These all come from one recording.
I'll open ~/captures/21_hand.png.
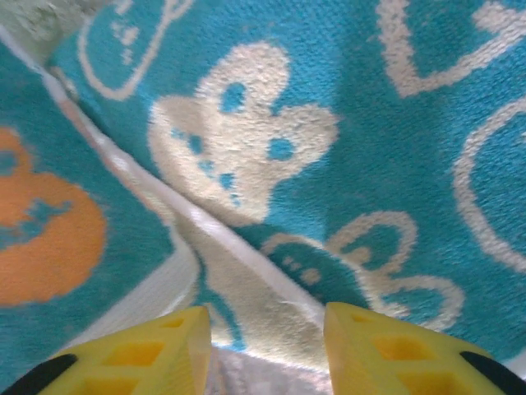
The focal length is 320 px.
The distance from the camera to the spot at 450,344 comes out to 7 cm.
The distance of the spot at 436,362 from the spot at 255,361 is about 8 cm.
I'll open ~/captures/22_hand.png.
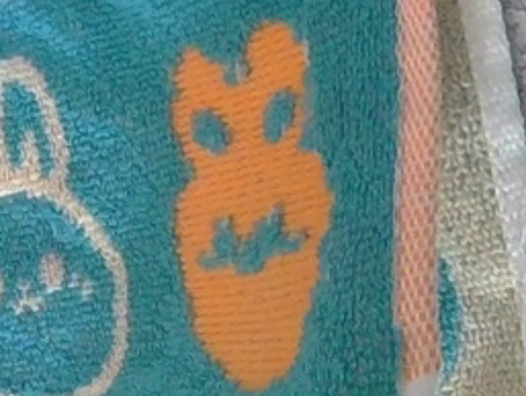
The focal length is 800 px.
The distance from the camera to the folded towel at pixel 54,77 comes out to 16 cm.
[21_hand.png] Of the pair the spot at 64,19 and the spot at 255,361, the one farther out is the spot at 64,19.
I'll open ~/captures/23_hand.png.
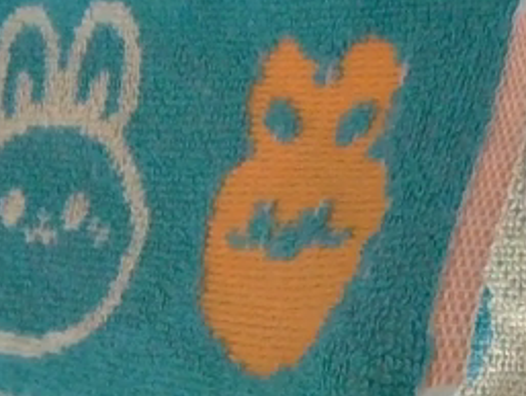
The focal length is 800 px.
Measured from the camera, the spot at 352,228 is 14 cm away.
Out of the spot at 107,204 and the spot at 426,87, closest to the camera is the spot at 426,87.
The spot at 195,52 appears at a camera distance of 16 cm.
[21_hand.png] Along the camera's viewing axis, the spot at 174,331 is 7 cm out.
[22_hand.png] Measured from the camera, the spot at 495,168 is 12 cm away.
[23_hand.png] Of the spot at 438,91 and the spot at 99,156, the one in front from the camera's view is the spot at 438,91.
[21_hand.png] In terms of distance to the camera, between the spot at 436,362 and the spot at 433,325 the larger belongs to the spot at 433,325.
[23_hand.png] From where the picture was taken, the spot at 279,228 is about 15 cm away.
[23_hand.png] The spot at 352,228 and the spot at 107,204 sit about 5 cm from each other.
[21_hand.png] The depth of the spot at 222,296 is 11 cm.
